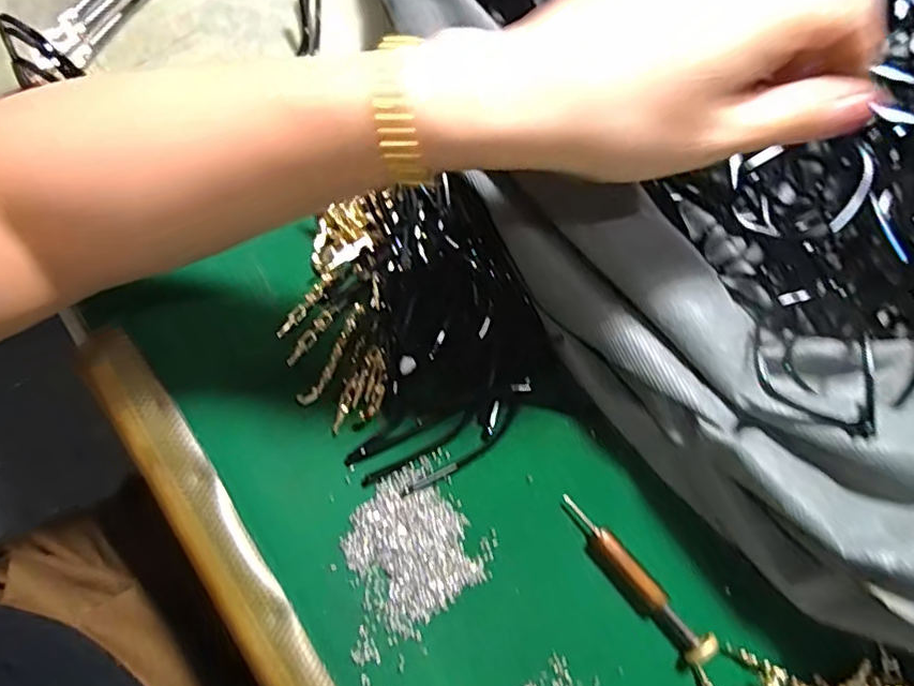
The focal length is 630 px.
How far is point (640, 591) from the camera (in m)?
0.304
